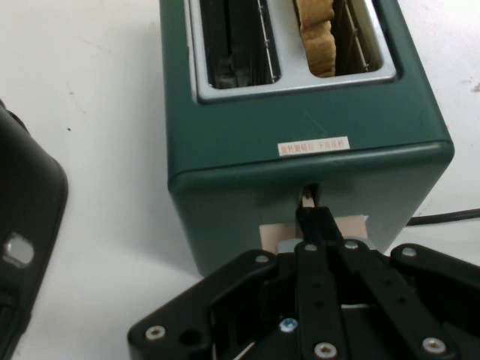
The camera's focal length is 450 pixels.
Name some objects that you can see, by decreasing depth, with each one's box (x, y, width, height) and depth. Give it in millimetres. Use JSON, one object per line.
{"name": "black plastic object", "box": [0, 102, 68, 257], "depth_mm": 311}
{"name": "green toaster", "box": [160, 0, 294, 274], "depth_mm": 199}
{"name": "black plastic object", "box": [128, 208, 352, 152], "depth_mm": 114}

